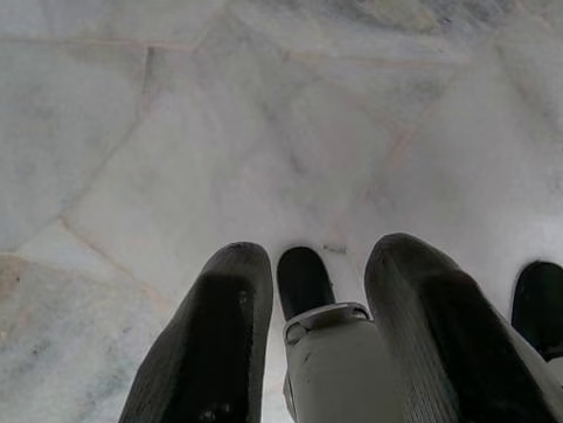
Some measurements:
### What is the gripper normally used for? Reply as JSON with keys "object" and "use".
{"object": "gripper", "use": "grasping and holding objects"}

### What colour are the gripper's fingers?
The gripper's fingers are black and dark grey.

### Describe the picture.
A gripper with two dark fingers points down at a pale, veined stone floor, with rounded black tips and light grey parts visible near the bottom and right edges.

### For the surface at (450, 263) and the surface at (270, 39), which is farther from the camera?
surface at (270, 39)

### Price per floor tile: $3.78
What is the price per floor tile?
The price per floor tile is $3.78.

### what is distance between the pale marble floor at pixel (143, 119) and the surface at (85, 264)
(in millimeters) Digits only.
218

